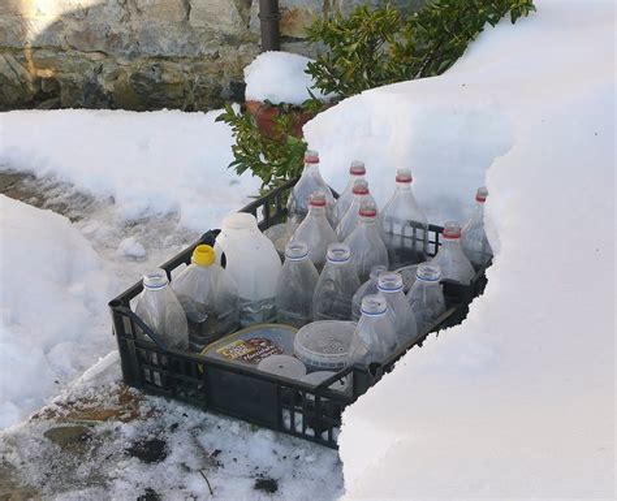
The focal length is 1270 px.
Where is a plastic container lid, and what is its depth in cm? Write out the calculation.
Location: (324, 344)
Opposite edges: (294, 352), (353, 335)
Apparent span = √((353 - 294)² + (352 - 335)²) = 61 px
True span ≈ 10.5 cm
Distance = focal length · true span / apparent span = 1270 · 10.5 / 61 = 218.6 cm
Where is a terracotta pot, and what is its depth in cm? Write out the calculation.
Location: (271, 116)
Opposite edges: (246, 109), (303, 124)
Apparent span = √((303 - 246)² + (124 - 109)²) = 59 px
True span ≈ 17.2 cm
Distance = focal length · true span / apparent span = 1270 · 17.2 / 59 = 370.2 cm
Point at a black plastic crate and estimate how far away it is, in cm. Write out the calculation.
Location: (253, 381)
Opposite edges: (123, 366), (464, 316)
Apparent span = √((464 - 123)² + (366 - 316)²) = 345 px
True span ≈ 58.6 cm
Distance = focal length · true span / apparent span = 1270 · 58.6 / 345 = 215.7 cm
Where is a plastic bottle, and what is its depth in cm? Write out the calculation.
Location: (250, 267)
Opposite edges: (236, 214), (264, 322)
Apparent span = √((264 - 236)² + (322 - 214)²) = 112 px
True span ≈ 20.6 cm
Distance = focal length · true span / apparent span = 1270 · 20.6 / 112 = 233.6 cm
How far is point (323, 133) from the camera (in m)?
2.826
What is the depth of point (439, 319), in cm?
216.1
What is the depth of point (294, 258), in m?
2.288
